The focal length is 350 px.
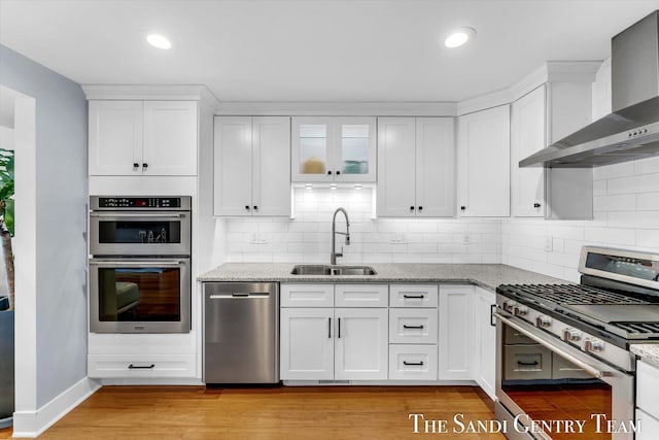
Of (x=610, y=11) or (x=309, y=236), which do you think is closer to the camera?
(x=610, y=11)

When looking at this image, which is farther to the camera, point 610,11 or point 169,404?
point 169,404

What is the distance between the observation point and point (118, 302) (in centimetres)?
269

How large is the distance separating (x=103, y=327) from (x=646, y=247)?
11.9 ft

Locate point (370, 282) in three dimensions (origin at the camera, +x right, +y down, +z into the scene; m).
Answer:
(0.31, 0.48, 2.72)

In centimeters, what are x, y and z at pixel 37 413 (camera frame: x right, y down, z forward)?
(-185, 123, 225)

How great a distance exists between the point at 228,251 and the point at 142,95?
4.94 feet

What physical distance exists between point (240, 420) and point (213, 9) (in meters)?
2.44

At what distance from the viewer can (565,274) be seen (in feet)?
8.40

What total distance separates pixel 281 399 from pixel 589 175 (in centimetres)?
265

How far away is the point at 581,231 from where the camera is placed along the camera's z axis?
245 cm

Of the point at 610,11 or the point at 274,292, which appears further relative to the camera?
the point at 274,292

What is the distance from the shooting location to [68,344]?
254cm

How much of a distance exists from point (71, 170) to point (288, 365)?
7.03ft

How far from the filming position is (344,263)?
3395 millimetres

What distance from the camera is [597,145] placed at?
1.61 meters

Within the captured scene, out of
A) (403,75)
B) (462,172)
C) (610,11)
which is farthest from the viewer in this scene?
(462,172)

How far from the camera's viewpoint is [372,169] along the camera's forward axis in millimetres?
3082

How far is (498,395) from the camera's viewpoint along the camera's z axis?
222cm

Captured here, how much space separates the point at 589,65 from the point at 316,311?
8.20 ft

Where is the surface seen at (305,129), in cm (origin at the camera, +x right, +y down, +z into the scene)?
(-21, -79, 308)

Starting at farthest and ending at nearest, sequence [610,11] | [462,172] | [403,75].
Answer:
[462,172]
[403,75]
[610,11]

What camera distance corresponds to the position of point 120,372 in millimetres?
2705
